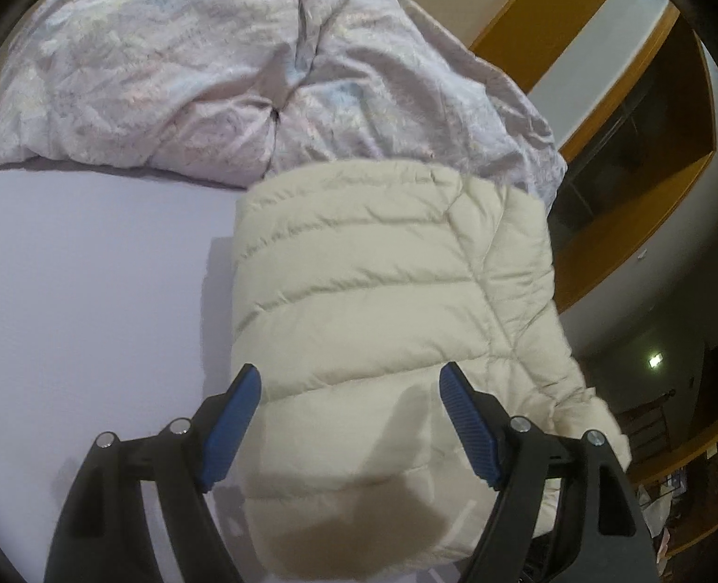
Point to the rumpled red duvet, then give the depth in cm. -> No rumpled red duvet in view, so I can't say.
What's the camera depth reading for the spot at (x=351, y=372)? Tell me briefly. -> Looks like 12.1 cm.
What's the spatial distance between the spot at (x=264, y=97) and the spot at (x=311, y=68)? Tell me briefly. -> Approximately 7.4 cm.
